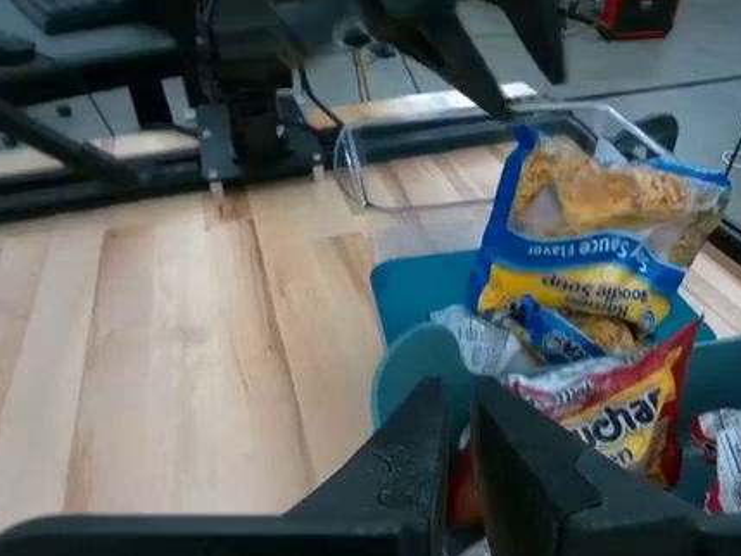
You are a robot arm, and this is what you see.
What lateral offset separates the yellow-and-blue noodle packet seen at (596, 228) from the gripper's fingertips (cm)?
9.0 centimetres right.
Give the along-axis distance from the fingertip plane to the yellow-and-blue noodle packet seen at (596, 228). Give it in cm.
20.2 centimetres.
